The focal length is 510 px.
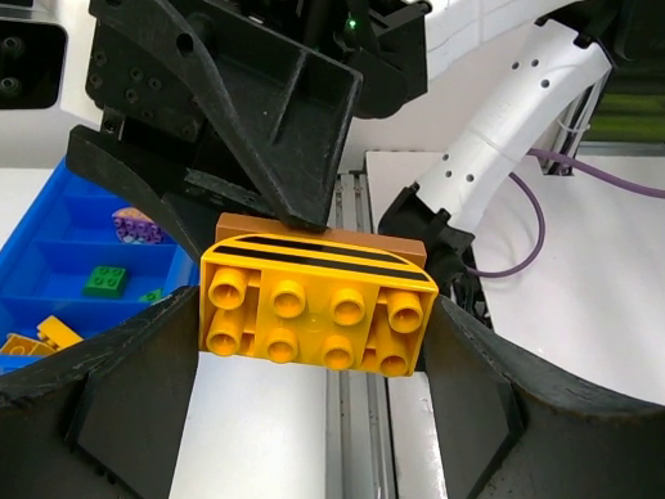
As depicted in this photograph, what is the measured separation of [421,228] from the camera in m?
0.489

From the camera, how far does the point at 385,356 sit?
0.141 meters

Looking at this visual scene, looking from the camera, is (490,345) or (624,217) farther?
(624,217)

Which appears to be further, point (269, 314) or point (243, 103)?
point (243, 103)

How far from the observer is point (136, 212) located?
1.971ft

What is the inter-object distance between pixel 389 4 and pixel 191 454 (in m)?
0.416

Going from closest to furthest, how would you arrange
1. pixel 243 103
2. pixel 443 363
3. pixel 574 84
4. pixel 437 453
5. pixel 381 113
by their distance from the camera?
pixel 443 363
pixel 243 103
pixel 381 113
pixel 574 84
pixel 437 453

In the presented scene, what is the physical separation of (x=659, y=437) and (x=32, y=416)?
73mm

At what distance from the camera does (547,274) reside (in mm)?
643

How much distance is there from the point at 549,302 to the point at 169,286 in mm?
442

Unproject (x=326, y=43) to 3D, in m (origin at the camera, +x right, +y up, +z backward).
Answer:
(-0.004, 0.115, -0.281)

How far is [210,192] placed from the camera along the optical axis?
211mm

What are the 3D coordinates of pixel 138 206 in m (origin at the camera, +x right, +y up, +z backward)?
(-0.081, 0.018, -0.210)

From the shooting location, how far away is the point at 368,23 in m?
0.281

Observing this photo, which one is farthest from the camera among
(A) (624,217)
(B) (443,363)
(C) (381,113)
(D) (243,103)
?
(A) (624,217)

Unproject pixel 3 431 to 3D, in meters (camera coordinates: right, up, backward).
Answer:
(-0.040, -0.022, -0.061)

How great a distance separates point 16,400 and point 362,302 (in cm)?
8.1

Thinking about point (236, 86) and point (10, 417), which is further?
point (236, 86)

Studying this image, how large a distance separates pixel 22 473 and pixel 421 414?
0.478 metres

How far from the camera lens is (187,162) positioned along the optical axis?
0.224 m

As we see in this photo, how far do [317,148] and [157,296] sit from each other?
1.449ft

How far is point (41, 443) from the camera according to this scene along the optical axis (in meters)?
0.069

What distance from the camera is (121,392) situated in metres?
0.094
